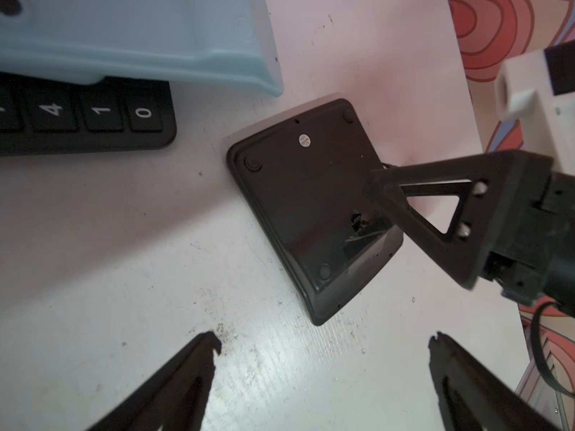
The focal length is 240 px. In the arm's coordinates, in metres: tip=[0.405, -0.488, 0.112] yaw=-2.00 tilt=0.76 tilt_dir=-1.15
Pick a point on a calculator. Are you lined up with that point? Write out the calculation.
Calculator: pixel (35, 115)
Going straight down, the gripper lands at: (254, 297)
Error right in the image ≈ -0.103 m
Error up in the image ≈ 0.090 m
Image right, in the arm's axes = (cos(yaw), sin(yaw)) = (cos(-2.00), sin(-2.00)) = (-0.416, -0.909)
Image up, in the arm's axes = (-sin(yaw), cos(yaw)) = (0.909, -0.416)
Move = error right × image right + error up × image up = -0.103 × (-0.416, -0.909) + 0.090 × (0.909, -0.416) = (0.125, 0.056) m
New position = tip + move = (0.405, -0.488) + (0.125, 0.056) = (0.530, -0.432) m
Distance to move = √(0.125² + 0.056²) = 0.137 m
Lined up (within 0.02 m)? 0.137 ≥ 0.02, so no
